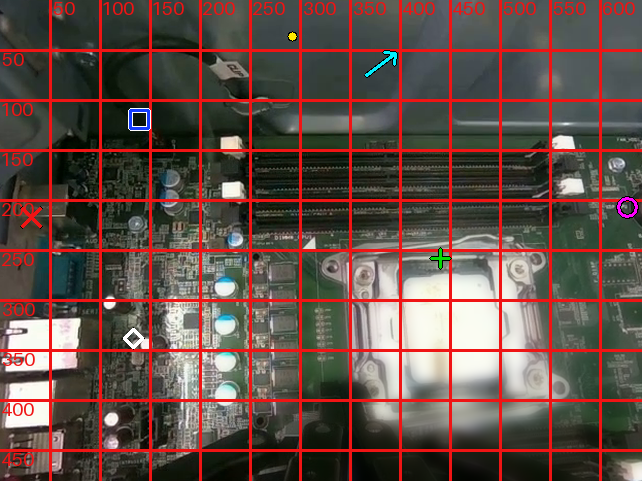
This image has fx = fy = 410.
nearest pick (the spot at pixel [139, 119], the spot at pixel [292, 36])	the spot at pixel [292, 36]
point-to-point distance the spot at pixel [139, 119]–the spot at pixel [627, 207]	226 mm
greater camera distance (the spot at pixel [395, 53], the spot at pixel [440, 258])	the spot at pixel [440, 258]
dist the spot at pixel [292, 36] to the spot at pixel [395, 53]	37 mm
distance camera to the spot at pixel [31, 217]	143 mm
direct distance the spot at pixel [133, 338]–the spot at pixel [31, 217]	59 mm
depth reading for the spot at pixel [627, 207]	200 mm
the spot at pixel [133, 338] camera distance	161 mm
